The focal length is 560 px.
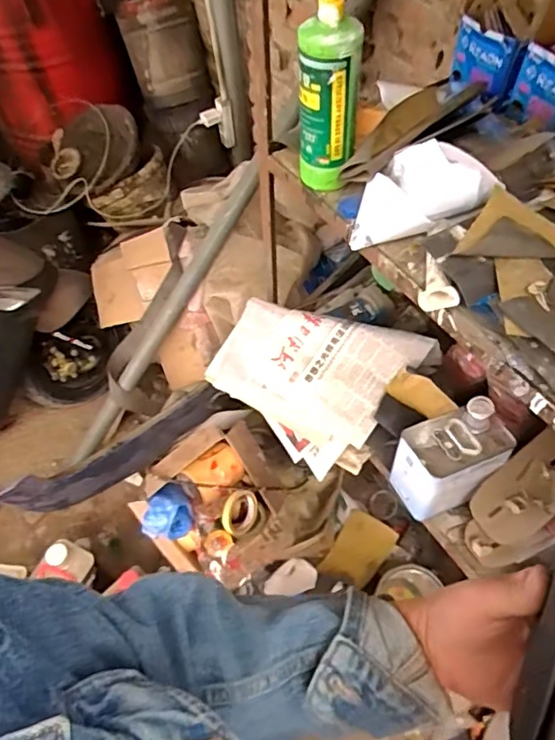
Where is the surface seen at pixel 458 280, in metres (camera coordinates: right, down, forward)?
(0.216, -0.106, 0.667)

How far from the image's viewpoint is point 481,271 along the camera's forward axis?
670mm

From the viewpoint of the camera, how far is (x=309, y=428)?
111.6 cm

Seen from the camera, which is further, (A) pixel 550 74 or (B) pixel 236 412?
(B) pixel 236 412

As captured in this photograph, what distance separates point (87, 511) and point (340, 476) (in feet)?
2.427

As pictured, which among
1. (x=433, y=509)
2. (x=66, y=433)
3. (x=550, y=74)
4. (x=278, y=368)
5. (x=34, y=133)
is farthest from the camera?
(x=34, y=133)

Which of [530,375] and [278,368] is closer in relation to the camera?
[530,375]

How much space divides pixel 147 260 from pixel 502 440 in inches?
37.97

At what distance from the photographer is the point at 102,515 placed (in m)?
1.610

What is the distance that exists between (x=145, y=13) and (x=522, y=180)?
5.245ft

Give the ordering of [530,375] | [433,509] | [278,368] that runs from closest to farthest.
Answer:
[530,375]
[433,509]
[278,368]

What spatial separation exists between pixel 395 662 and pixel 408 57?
1265 millimetres

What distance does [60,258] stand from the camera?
2.086 meters

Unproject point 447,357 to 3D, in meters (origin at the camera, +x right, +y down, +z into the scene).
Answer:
(0.340, -0.026, 1.119)

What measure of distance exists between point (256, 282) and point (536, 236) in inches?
30.21

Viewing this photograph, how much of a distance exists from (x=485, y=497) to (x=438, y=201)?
1.749 feet

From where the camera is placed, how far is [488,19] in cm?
91.8

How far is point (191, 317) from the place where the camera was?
142.3 cm

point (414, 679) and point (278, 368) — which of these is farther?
point (278, 368)

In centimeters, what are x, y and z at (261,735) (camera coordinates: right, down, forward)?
(-1.1, 25.7, 39.4)

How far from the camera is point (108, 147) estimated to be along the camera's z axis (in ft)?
6.390

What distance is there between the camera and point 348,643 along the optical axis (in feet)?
1.182

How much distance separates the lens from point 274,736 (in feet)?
1.287
